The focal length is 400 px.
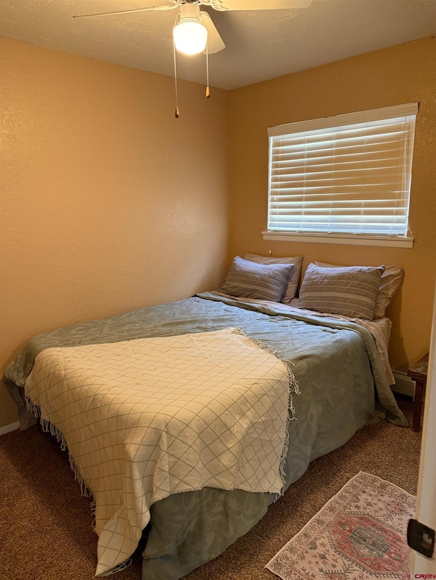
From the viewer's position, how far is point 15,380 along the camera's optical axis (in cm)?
239

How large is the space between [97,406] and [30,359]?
90cm

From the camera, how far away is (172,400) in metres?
1.62

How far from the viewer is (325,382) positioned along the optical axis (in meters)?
2.16

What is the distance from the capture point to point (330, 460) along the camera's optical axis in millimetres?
2244

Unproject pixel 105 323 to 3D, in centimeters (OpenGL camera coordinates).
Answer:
(-76, -23, -273)

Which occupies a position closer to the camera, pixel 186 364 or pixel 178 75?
pixel 186 364

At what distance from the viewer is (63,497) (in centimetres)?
202

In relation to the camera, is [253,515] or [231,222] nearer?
[253,515]

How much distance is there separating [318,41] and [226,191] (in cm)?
150

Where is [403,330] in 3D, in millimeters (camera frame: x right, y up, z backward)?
(1316, -290, -2850)

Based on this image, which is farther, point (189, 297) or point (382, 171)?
point (189, 297)

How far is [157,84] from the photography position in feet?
10.1

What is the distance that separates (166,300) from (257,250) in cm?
95

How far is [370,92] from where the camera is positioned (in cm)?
277

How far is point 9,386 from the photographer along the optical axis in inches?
99.3

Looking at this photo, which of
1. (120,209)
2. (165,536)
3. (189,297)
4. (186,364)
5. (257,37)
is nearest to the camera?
(165,536)

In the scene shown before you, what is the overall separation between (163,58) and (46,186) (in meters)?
1.18

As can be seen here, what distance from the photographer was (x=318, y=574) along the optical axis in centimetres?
156

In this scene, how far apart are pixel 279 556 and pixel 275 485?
26cm

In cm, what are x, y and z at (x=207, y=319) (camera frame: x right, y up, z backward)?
(-7, -20, -274)

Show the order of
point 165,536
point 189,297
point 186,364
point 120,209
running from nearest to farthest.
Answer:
1. point 165,536
2. point 186,364
3. point 120,209
4. point 189,297

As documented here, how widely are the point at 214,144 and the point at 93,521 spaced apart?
2.99 meters
